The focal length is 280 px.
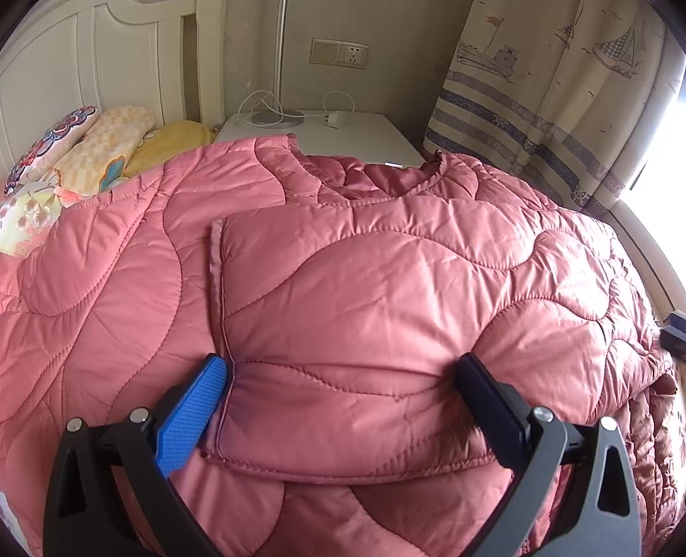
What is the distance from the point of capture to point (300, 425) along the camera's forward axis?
0.086 meters

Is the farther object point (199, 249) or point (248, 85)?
point (248, 85)

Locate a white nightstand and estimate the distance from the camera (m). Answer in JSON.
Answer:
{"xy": [351, 130], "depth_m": 0.657}

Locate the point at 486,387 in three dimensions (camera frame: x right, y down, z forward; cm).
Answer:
(4.9, 3.7, 8.0)

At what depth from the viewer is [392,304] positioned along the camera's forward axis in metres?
0.106

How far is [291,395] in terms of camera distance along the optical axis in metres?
0.092

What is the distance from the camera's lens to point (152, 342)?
9.3 centimetres

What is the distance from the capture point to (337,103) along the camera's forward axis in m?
0.745

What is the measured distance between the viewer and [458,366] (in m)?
0.099

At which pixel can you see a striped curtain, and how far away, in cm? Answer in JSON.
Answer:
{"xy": [543, 99], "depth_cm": 36.2}

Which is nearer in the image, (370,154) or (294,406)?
(294,406)

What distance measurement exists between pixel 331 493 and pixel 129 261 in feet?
0.460

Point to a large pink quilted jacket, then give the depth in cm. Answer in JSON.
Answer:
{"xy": [365, 277], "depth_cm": 11.1}

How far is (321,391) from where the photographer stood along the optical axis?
0.305 ft

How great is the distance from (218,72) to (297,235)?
785mm

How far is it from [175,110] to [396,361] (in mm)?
910

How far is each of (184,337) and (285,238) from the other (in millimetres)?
62

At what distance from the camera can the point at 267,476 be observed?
0.073 metres

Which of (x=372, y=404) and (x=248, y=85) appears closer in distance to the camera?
(x=372, y=404)

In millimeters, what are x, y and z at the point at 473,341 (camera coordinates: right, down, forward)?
(56, 27, 107)
